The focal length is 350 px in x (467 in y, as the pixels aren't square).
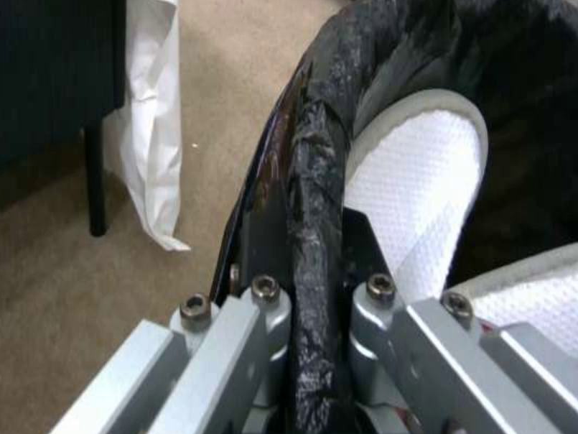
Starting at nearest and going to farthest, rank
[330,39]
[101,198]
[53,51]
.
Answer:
[330,39]
[53,51]
[101,198]

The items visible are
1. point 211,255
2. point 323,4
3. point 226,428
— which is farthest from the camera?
point 323,4

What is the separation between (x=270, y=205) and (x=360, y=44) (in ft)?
0.186

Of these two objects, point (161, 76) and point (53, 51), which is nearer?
point (53, 51)

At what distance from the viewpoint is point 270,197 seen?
0.121 metres

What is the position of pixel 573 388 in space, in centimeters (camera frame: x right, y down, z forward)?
(5.3, 2.4, 7.0)

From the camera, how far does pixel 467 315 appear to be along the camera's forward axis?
8.6cm

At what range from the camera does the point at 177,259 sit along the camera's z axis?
1.975 feet

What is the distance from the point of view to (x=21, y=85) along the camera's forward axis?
337mm

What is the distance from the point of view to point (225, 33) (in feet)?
3.587

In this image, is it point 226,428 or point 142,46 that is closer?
point 226,428

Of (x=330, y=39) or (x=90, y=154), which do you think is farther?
(x=90, y=154)

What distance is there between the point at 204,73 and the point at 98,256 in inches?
20.28

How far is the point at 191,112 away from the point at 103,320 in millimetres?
442

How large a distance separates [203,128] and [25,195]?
369 millimetres

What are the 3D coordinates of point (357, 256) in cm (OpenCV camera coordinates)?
(2.1, 0.9, 10.8)

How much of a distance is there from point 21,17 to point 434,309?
0.391m

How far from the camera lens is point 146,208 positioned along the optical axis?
1.694 ft

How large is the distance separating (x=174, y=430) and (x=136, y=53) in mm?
459

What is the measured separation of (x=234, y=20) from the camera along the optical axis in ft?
3.796

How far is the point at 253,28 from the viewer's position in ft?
3.852

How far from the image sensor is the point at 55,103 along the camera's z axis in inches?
14.87

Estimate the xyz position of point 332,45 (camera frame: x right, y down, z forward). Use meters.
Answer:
(0.016, -0.048, 0.130)
